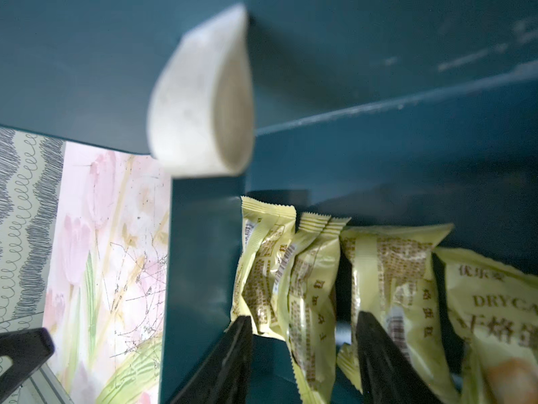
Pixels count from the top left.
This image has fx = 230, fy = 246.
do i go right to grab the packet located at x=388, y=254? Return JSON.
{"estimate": true}
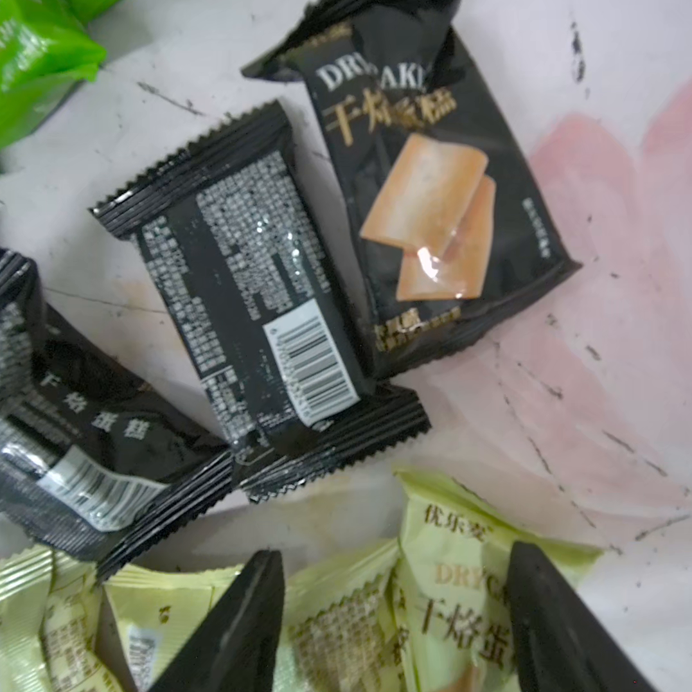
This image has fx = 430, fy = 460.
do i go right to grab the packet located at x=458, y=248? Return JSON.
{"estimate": true}
